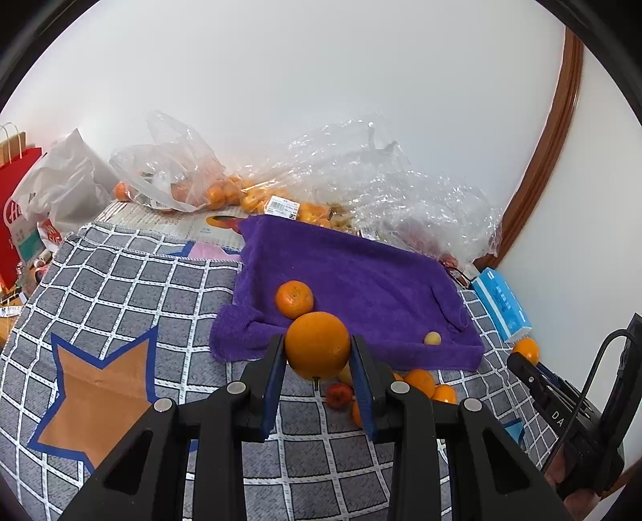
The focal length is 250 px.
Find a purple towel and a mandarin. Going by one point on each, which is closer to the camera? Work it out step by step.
Purple towel: pixel (361, 273), depth ~ 37.8 cm
Mandarin: pixel (294, 299), depth ~ 25.4 cm
Depths: 25.4 < 37.8
Closer: mandarin
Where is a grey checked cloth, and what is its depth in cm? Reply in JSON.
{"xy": [161, 305], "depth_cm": 22.3}
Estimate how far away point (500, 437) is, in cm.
4.7
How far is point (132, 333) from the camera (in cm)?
18.5
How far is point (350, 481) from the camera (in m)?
0.15
